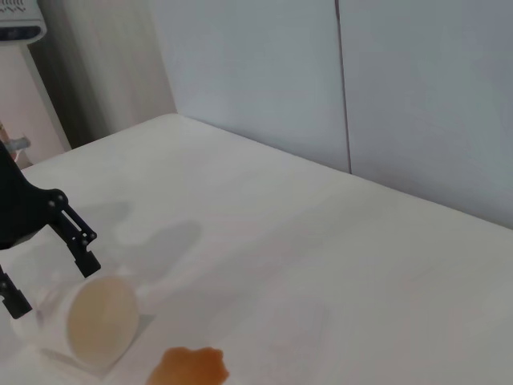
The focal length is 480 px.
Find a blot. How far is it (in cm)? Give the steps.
Position in the image: (188, 370)
Edge pixels: (156, 365), (224, 365)
Apparent size = 224 − 156 = 68 px
Physical size ≈ 5.4 cm
Distance from the camera = focal length × physical size ÷ apparent size = 480 × 5.4 ÷ 68 = 38.1 cm
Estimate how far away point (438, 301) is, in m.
0.39
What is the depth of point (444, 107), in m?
0.47
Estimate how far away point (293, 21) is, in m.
0.57
